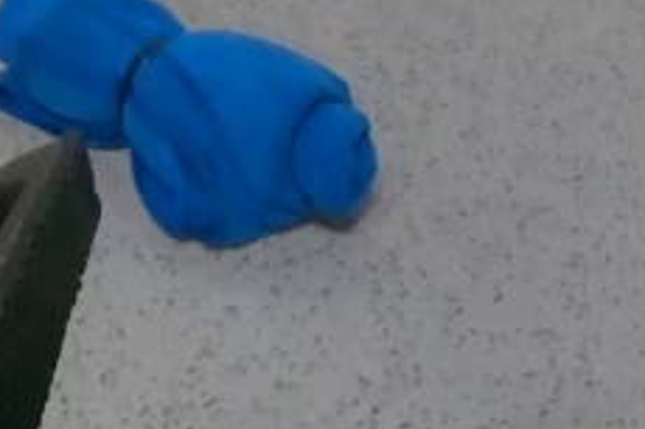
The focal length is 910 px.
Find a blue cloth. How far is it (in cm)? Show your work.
Pixel: (236, 121)
Edge pixels: (143, 199), (209, 32)
Apparent size = sqrt((209 - 143)**2 + (199 - 32)**2) = 180 px
True size ~ 6.7 cm
Distance = focal length * true size / apparent size = 910 * 6.7 / 180 = 33.9 cm
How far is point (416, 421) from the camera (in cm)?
29.1
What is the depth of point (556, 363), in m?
0.308
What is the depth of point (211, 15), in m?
0.447
